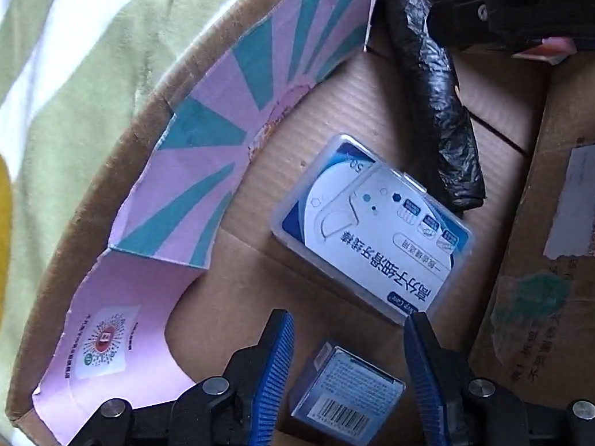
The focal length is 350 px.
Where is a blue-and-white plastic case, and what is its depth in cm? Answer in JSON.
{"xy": [379, 231], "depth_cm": 15.4}
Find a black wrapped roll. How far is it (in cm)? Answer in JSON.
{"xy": [436, 104], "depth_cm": 18.1}
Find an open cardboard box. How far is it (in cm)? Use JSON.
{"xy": [574, 248], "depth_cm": 14.5}
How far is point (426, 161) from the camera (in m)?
0.188
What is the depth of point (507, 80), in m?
0.208
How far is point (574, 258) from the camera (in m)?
0.143
